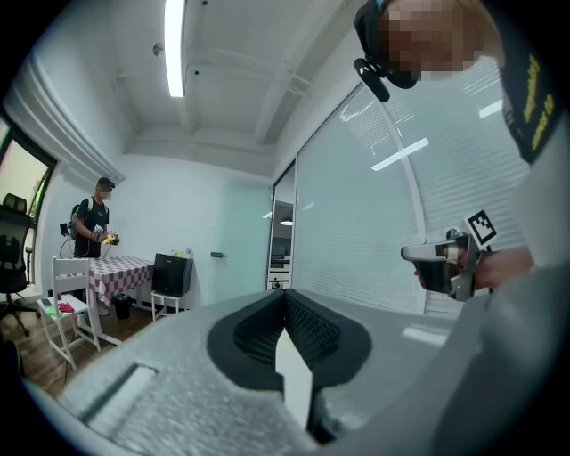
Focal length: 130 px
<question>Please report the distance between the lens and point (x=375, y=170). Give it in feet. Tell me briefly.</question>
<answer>The distance between the lens and point (x=375, y=170) is 2.1 ft.</answer>
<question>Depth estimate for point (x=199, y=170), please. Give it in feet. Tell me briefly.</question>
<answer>Relative to the camera, point (x=199, y=170) sits at a depth of 6.7 ft.</answer>
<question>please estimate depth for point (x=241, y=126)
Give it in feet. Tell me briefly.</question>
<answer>Measured from the camera, point (x=241, y=126) is 7.9 ft away.</answer>
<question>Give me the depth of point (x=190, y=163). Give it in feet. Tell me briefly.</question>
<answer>Along the camera's viewing axis, point (x=190, y=163) is 6.5 ft out.</answer>
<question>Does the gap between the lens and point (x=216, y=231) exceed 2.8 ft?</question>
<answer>yes</answer>
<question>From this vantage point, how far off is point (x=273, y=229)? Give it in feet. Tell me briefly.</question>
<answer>Relative to the camera, point (x=273, y=229) sits at a depth of 7.8 ft.</answer>
